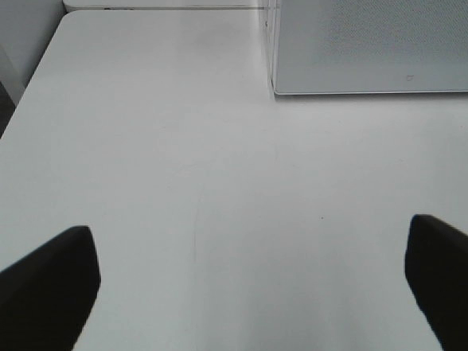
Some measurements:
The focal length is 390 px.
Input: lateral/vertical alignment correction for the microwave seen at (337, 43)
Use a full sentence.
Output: The end effector points straight at the microwave after shifting 10.6cm right and 4.2cm up.
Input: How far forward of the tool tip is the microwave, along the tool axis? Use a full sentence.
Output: The fingertips would come level with the microwave after a forward move of 39.1cm.
